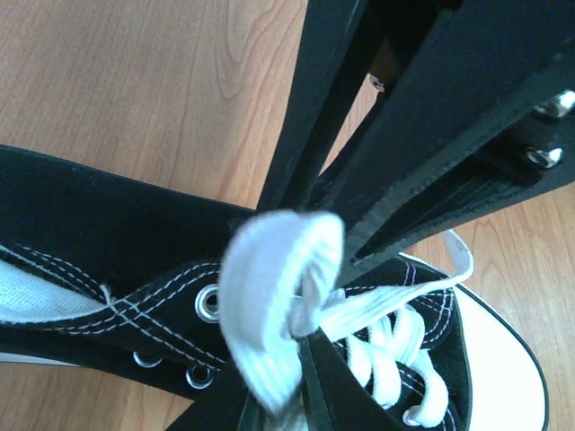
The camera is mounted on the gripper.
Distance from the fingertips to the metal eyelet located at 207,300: 2.5 cm.
